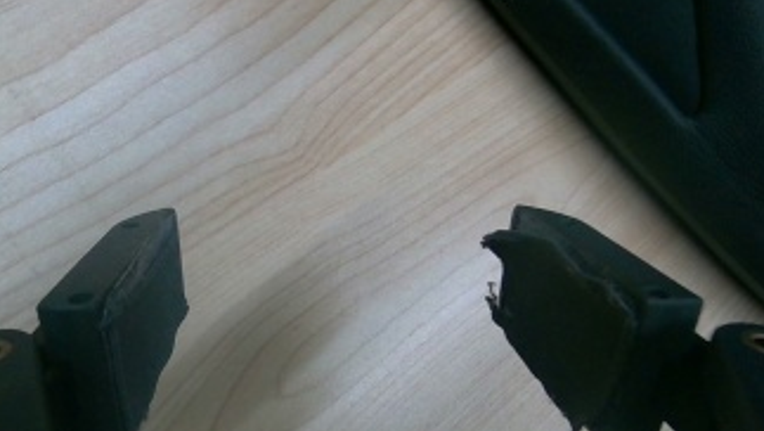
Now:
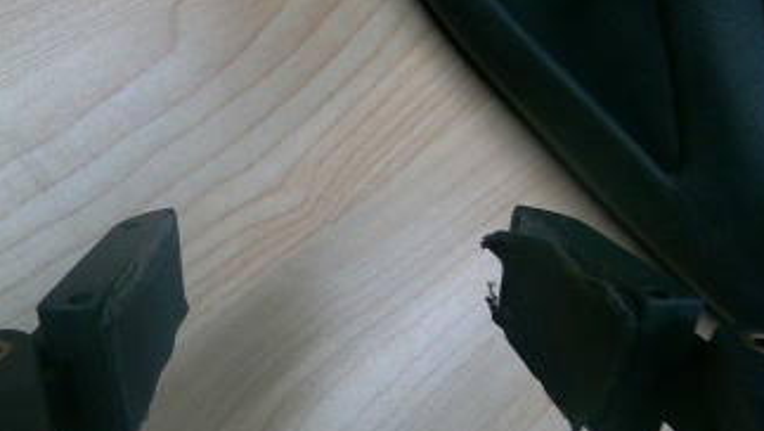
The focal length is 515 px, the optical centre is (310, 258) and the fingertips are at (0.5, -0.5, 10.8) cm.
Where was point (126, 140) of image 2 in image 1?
[117, 74]
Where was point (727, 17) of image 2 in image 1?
out of view
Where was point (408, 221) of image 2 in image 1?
[403, 168]
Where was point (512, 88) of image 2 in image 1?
[529, 31]
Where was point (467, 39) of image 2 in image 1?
out of view
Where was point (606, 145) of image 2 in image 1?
[622, 93]
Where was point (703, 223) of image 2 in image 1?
[721, 175]
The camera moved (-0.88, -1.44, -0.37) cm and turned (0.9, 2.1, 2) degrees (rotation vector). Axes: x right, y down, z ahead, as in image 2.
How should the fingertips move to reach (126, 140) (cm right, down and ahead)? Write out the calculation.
Match in image 1: (117, 74)
Lens distortion: small
Corrected for the turn = (117, 74) rotated by (-0.9, -2.1, -2) degrees = (90, 88)
Disparity in y = 88 - 140 = -52 px
Pixels from centre = 88 - 258 = -170 px
Depth = (focal length * move down - pixels from centre * move ahead) / disparity = (515 * (-1.44) - (-170) * (-0.37)) / (-52) = (-741.6 - 62.9) / (-52) = -804.5 / (-52) = 15.5 cm
Right of the camera = (x - centre x) * depth / focal length = (126 - 310) * 15.5 / 515 = -5.5 cm
Down from the camera = (y - centre y) * depth / focal length = (140 - 258) * 15.5 / 515 = -3.6 cm
From the fingertips = (right, down, depth) - fingertips = (-5.5, -3.6, 15.5) - (0.5, -0.5, 10.8) = (-6.0, -3.1, 4.7) cm
Would the fingertips close on that exact spot? no
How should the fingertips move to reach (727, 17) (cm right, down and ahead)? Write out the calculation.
Match in image 1: out of view, so can't triangulate
Depth ~ 15.8 cm
Right of the camera ~ 12.9 cm
Down from the camera ~ -7.5 cm
From the fingertips = (right, down, depth) - fingertips = (12.9, -7.5, 15.8) - (0.5, -0.5, 10.8) = (12.4, -7.0, 5.0) cm
Would the fingertips close on that exact spot? no
